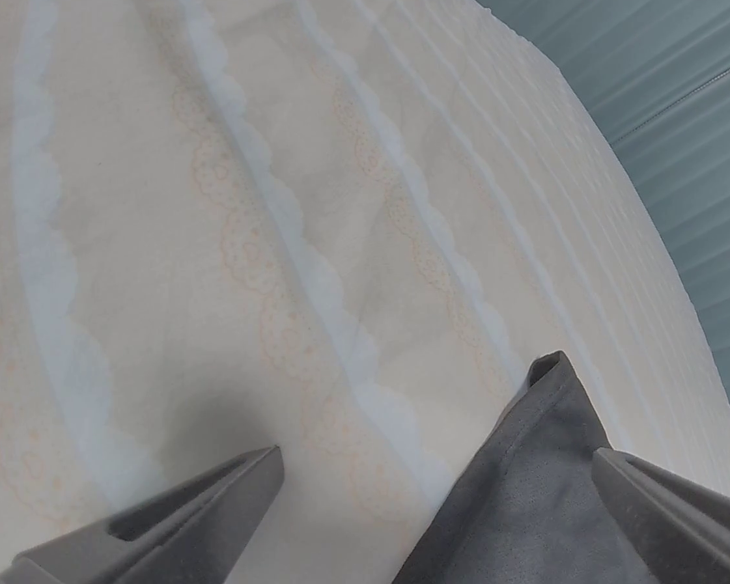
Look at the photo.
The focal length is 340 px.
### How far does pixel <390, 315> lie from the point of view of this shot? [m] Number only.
0.124

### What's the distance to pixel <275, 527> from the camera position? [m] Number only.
0.078

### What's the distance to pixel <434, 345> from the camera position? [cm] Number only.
13.0

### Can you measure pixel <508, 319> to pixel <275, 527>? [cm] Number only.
13.9

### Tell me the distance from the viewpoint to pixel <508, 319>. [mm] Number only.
164

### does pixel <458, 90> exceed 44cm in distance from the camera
No

